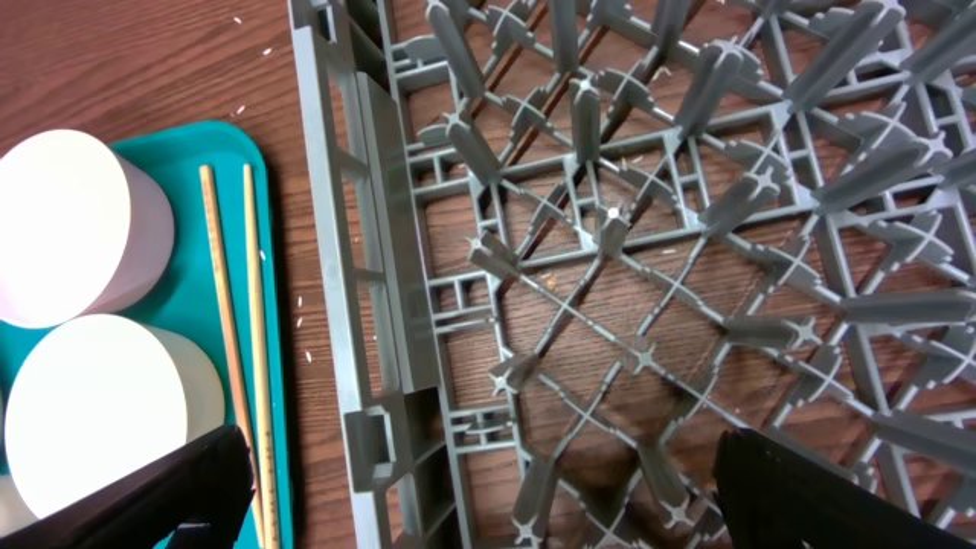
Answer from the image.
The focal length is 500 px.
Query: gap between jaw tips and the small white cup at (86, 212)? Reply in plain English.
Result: Distance from the fingertips to the small white cup at (86, 212): 311 mm.
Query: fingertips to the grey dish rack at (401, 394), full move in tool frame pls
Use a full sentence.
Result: Move 36 mm to the left, 67 mm down and 102 mm forward.
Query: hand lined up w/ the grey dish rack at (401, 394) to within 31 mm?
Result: no
